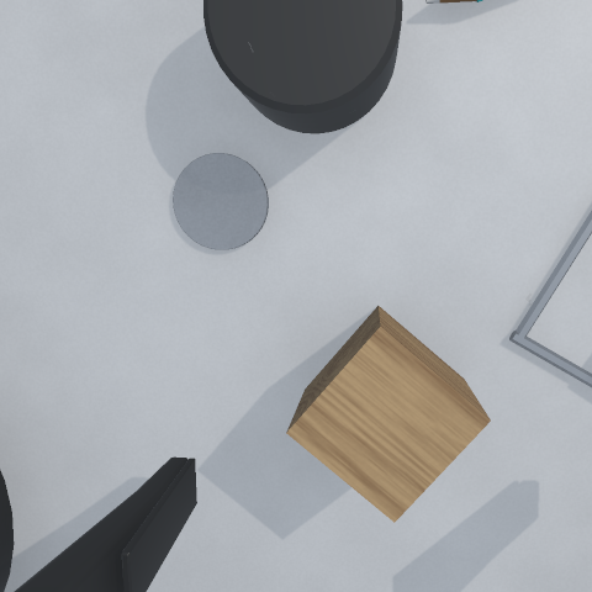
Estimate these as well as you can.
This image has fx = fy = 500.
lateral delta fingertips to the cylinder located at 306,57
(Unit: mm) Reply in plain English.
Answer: Relative to the jaws, the side-to-side position of the cylinder located at 306,57 is 21 mm left.
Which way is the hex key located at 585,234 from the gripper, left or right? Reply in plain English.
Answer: Aligning the TCP with the hex key located at 585,234 requires a shift to the right.
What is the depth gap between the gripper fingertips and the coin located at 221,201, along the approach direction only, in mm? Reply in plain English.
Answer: Measured along the approach axis, the fingertips are short of the coin located at 221,201 by 19 mm.
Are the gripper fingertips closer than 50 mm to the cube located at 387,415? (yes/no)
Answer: Yes.
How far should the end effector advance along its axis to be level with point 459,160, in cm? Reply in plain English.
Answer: The fingertips would draw even with point 459,160 after a forward move of 2.0 cm.
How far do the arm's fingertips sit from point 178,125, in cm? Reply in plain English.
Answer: The straight-line distance between the gripper tips and point 178,125 is 10.8 cm.
